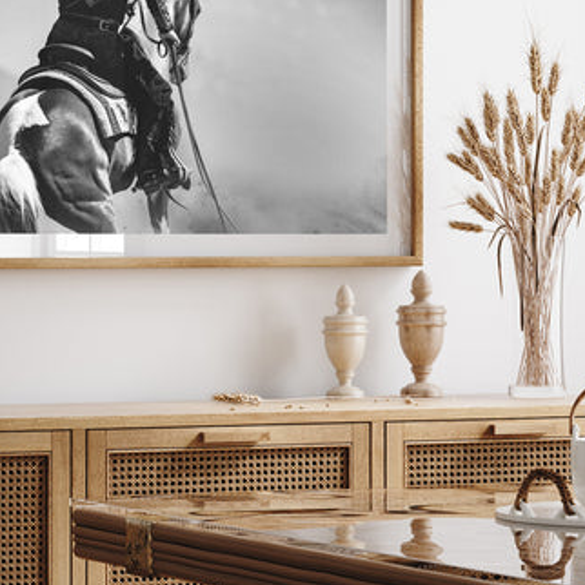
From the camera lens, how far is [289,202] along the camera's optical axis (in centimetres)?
478

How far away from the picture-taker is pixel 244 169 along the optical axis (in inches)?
187

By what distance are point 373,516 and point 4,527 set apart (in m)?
1.47

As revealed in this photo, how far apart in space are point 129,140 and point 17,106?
10.8 inches

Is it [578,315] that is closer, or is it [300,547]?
[300,547]

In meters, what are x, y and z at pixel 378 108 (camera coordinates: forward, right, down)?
(4.86, 0.21, -0.44)

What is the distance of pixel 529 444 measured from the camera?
4.57m

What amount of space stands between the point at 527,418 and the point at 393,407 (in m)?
0.32

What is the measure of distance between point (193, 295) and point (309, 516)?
1921mm

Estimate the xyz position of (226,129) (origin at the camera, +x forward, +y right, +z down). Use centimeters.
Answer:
(473, -16, -38)

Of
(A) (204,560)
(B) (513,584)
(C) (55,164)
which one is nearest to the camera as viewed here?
(B) (513,584)

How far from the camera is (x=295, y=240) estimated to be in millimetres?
4778

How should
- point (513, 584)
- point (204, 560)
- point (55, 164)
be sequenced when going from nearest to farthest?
point (513, 584) < point (204, 560) < point (55, 164)

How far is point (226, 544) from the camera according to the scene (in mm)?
2637

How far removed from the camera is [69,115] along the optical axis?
459 cm

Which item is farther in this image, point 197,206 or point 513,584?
point 197,206

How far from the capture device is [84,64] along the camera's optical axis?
4607 millimetres

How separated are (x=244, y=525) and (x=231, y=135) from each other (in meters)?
2.10

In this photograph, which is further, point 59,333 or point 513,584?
point 59,333

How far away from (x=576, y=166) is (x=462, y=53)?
40 centimetres

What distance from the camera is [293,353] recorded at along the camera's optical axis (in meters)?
4.82

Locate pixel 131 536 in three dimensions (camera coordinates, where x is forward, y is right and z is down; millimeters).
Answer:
(2795, -223, 338)

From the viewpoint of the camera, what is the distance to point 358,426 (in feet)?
14.5
